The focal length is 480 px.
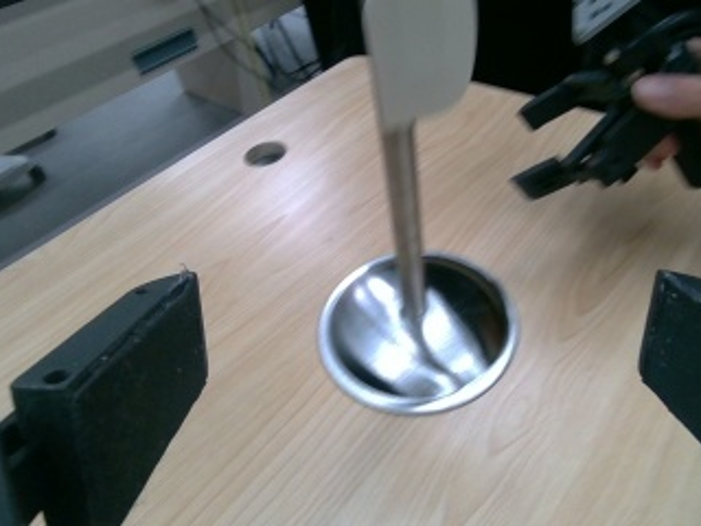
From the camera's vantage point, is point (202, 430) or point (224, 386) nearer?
point (202, 430)

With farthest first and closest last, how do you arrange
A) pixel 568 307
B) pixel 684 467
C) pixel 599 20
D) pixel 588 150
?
pixel 568 307 → pixel 588 150 → pixel 599 20 → pixel 684 467

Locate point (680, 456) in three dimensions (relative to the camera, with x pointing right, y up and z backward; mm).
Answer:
(190, -112, -264)

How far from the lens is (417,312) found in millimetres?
342

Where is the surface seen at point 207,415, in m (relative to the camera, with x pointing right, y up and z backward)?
(-0.099, -0.106, -0.334)

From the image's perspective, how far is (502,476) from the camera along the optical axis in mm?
274

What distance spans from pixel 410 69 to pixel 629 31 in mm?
167

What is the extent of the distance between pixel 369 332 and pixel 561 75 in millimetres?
1249

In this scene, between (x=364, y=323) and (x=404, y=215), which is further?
(x=364, y=323)

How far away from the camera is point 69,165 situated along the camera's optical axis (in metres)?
1.79

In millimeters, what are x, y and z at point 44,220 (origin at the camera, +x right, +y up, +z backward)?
(-985, 138, -1567)

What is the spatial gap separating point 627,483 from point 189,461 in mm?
266

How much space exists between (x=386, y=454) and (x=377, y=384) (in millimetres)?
47

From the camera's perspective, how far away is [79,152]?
72.51 inches

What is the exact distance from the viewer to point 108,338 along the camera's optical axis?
0.231 feet

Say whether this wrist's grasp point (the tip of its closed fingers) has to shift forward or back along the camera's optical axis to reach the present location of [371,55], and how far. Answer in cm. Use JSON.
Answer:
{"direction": "forward", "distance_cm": 8.7}

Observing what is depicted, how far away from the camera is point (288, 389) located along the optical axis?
1.110ft

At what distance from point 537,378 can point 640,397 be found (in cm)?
6.2

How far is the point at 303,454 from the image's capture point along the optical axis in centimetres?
30.3

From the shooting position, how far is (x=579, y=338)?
326mm

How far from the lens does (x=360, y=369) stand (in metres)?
0.33

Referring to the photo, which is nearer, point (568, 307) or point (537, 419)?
point (537, 419)

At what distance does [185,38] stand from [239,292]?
51.75 inches

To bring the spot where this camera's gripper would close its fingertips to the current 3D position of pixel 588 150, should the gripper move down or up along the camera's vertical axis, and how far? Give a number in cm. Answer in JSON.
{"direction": "up", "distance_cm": 8.4}

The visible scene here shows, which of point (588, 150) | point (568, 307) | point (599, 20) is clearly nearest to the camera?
point (599, 20)

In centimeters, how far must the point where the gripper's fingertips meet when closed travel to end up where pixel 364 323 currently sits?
25.2

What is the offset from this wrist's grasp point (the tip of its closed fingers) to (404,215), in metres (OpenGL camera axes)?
(0.016, 0.034, -0.159)
